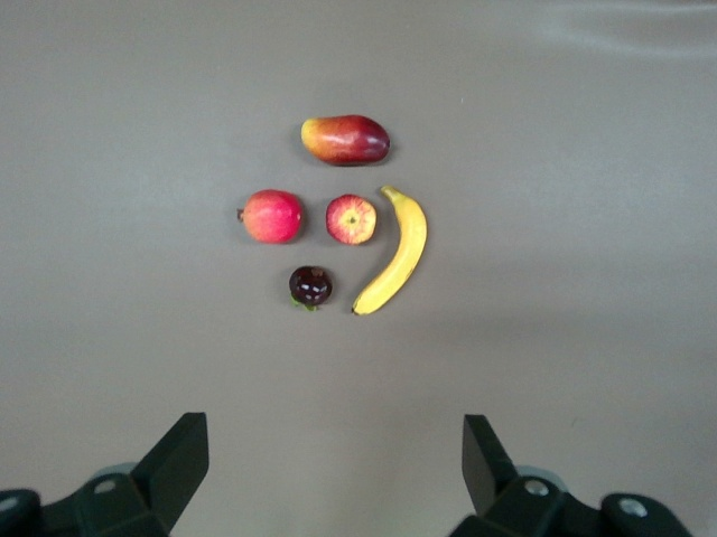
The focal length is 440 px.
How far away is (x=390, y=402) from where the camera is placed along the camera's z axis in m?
0.68

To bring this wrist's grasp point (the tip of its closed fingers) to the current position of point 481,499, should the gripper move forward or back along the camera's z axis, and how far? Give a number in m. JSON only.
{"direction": "back", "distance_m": 0.036}

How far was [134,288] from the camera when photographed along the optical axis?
0.65 metres

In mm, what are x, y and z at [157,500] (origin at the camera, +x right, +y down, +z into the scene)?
(-56, 62, 117)

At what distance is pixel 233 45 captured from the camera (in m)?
0.61

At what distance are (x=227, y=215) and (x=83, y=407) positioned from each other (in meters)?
0.38

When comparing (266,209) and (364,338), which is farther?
(364,338)

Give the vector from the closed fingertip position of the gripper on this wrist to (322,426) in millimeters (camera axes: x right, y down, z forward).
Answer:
(-53, 180, 519)

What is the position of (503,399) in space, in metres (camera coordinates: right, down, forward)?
(0.222, 0.199, 0.680)

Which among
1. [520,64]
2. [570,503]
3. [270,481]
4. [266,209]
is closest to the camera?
[570,503]

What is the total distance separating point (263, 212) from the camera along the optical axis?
0.57 meters

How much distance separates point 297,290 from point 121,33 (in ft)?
1.45

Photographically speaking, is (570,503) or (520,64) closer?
(570,503)

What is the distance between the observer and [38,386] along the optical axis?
2.194 feet

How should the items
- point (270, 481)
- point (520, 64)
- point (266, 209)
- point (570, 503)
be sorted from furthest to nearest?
point (270, 481) > point (520, 64) > point (266, 209) > point (570, 503)

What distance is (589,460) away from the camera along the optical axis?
69.3 cm

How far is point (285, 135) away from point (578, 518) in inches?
24.02

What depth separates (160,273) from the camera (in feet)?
2.13

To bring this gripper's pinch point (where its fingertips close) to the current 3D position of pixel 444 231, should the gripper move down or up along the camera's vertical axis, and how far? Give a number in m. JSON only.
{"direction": "up", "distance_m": 0.125}

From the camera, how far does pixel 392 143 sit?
0.63 metres

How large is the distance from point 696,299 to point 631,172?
0.22 m

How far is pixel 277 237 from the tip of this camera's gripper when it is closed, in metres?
0.45

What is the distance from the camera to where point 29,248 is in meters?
0.64

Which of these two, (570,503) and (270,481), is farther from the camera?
(270,481)

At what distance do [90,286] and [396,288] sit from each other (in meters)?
0.46

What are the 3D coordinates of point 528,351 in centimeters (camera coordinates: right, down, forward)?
(25.8, 12.2, 67.1)

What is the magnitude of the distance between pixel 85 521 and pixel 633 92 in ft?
2.53
